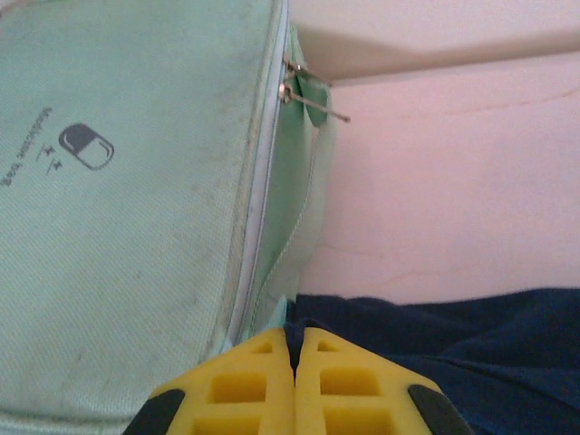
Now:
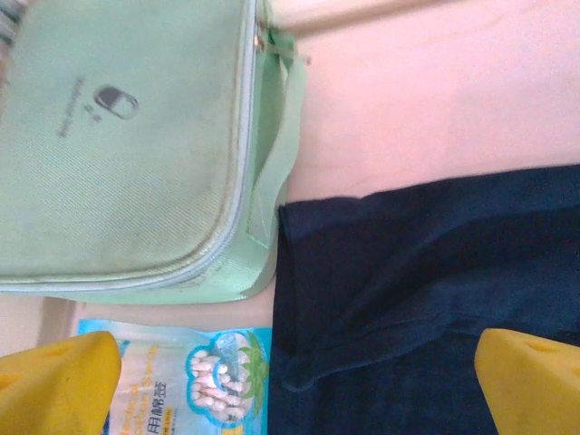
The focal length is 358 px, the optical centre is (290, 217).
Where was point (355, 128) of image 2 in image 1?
[393, 205]
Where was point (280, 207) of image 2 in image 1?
[288, 310]
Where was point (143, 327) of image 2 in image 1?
out of view
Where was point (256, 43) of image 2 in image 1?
[282, 91]
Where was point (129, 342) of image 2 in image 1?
out of view
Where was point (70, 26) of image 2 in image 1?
[46, 42]
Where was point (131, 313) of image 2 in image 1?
hidden
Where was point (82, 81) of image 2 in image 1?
[47, 112]
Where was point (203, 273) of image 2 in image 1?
out of view
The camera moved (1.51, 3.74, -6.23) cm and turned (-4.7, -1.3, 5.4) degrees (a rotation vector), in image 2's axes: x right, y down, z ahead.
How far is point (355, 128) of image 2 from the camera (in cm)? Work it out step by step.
In image 1: (393, 205)
Lens distortion: small
With the camera's turn undone = (393, 205) rotated by (4.7, 1.3, -5.4) degrees = (400, 165)
Parallax in x = 400 - 355 = 45 px
Pixels from centre = 400 - 290 = 110 px
Depth = (focal length · move right - pixels from centre · move ahead) / parallax = (358 · 1.51 - 110 · (-6.23)) / 45 = (540.58 - (-685.3)) / 45 = 1225.88 / 45 = 27.2 cm
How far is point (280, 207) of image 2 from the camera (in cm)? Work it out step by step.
In image 1: (288, 310)
Lens distortion: small
With the camera's turn undone = (288, 310) rotated by (4.7, 1.3, -5.4) degrees = (303, 279)
Parallax in y = 279 - 207 = 72 px
Pixels from centre = 279 - 217 = 62 px
Depth = (focal length · move down - pixels from centre · move ahead) / parallax = (358 · 3.74 - 62 · (-6.23)) / 72 = (1338.92 - (-386.26)) / 72 = 1725.18 / 72 = 24.0 cm
